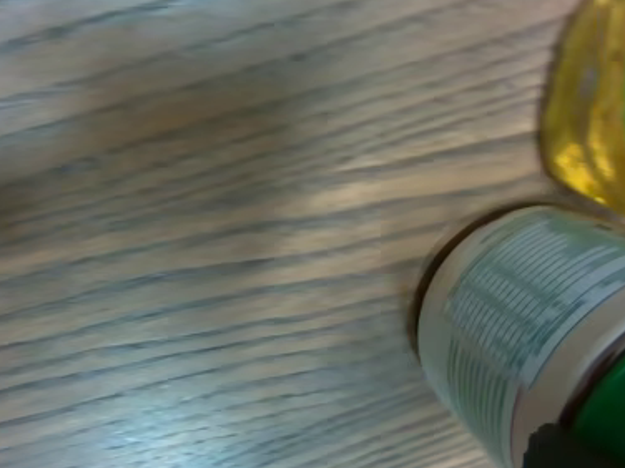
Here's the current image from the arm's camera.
**Question:** The point at (526, 463) vs the point at (408, 448), which is nearer the lens?
[A] the point at (408, 448)
[B] the point at (526, 463)
**Answer:** B

**Question:** Checking: how far is the point at (393, 329) from my camera right now?
[A] 0.05m
[B] 0.16m
[C] 0.28m
[D] 0.09m
**Answer:** B

**Question:** Could you check which is nearer to the camera, the point at (565, 213) or the point at (0, 24)?
[A] the point at (565, 213)
[B] the point at (0, 24)
**Answer:** B

**Question:** Tell me if the point at (220, 263) is beyond 0.1m from the camera.
[A] Yes
[B] No
**Answer:** A

**Question:** depth from camera for the point at (363, 241)
[A] 0.14m
[B] 0.06m
[C] 0.10m
**Answer:** A

**Question:** What is the Euclidean distance between the point at (526, 463) and the point at (220, 263)?
[A] 0.14m
[B] 0.24m
[C] 0.08m
**Answer:** C

